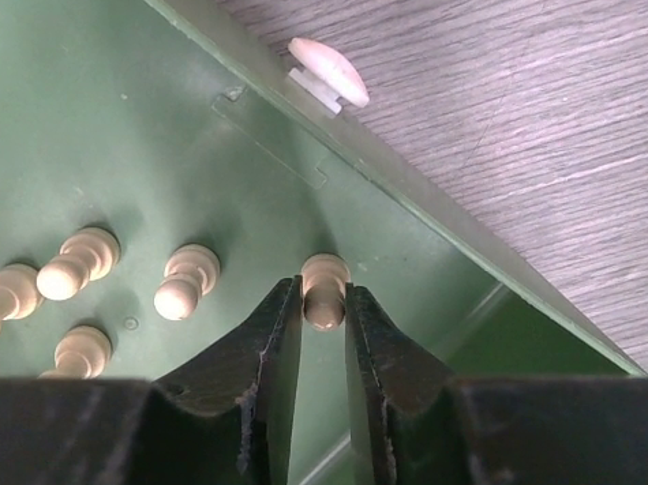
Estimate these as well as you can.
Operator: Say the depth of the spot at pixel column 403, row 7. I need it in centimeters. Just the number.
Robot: 14.5
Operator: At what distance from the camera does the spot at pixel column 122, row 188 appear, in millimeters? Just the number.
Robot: 160
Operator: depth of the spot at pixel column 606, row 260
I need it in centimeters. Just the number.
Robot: 17.2
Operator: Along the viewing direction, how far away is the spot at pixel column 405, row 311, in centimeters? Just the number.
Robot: 17.5
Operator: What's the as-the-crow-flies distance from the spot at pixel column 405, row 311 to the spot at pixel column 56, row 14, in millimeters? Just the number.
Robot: 134
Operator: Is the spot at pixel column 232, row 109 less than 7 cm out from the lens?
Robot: No
